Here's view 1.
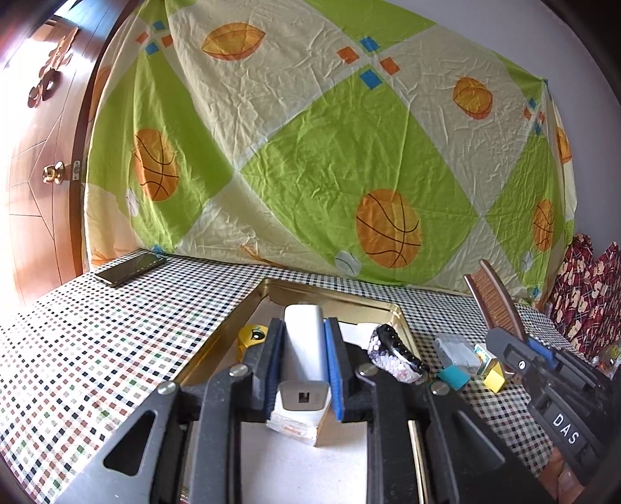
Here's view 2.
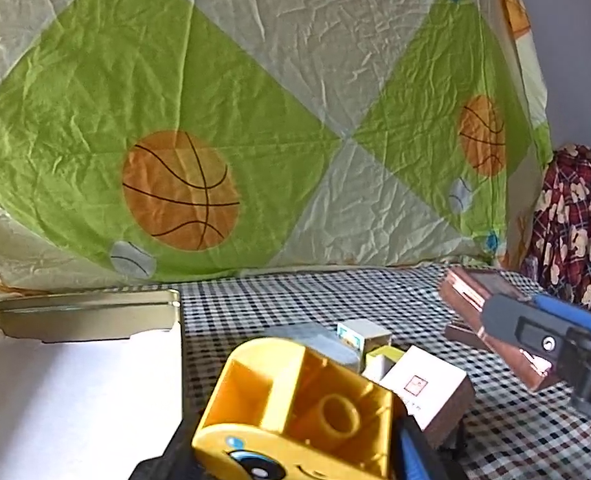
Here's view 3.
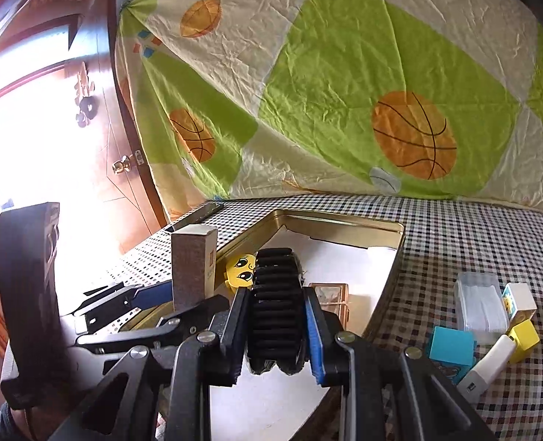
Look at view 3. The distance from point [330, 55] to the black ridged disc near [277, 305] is 40.3 cm.
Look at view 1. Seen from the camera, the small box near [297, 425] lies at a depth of 14.3 cm.
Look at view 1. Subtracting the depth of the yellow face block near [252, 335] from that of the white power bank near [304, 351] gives -12.2 cm.
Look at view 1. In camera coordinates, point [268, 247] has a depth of 49.5 cm.
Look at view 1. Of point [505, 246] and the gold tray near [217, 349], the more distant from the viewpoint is point [505, 246].
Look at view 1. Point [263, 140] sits 39.9 cm from the camera.
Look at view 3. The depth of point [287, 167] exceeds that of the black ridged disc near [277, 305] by 39.3 cm.
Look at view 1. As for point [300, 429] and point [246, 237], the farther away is point [246, 237].
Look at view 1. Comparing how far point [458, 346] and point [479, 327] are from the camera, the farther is point [479, 327].
